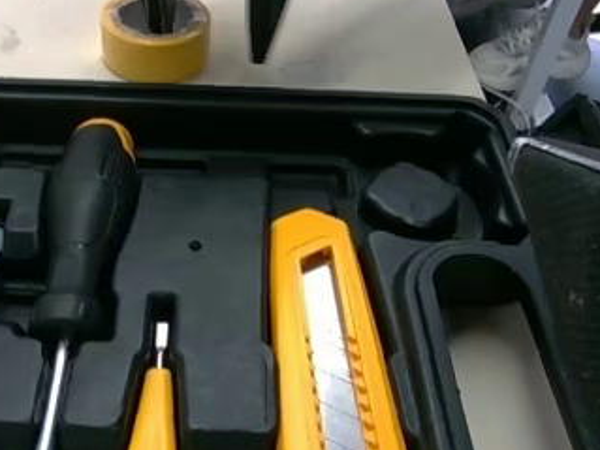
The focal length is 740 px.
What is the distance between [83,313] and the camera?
18.9 centimetres

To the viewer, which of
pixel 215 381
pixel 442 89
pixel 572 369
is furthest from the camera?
pixel 442 89

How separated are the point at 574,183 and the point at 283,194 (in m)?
0.172

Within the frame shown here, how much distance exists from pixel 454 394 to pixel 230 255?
73 mm

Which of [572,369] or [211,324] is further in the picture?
[211,324]

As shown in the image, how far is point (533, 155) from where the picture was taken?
0.097 m

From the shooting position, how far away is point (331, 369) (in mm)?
194

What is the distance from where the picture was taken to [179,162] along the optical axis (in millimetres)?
253

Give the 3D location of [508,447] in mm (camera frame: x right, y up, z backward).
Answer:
(55, -59, -207)

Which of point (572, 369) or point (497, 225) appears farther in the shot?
point (497, 225)

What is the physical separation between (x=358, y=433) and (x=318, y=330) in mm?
33

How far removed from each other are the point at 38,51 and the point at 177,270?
169 millimetres

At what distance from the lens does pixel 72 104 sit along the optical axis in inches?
9.55

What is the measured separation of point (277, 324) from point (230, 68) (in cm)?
15.7

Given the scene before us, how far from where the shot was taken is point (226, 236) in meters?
0.222

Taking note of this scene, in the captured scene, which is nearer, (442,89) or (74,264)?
(74,264)

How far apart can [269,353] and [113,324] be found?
0.043m

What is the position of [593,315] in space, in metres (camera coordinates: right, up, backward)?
(0.031, -0.010, -0.084)

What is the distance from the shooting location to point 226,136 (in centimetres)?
25.5

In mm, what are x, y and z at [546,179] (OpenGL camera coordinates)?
(30, 6, -94)

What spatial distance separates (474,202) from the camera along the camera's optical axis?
0.255 meters

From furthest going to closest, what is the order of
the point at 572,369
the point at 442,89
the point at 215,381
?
the point at 442,89, the point at 215,381, the point at 572,369

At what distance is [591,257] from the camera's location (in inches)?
3.32
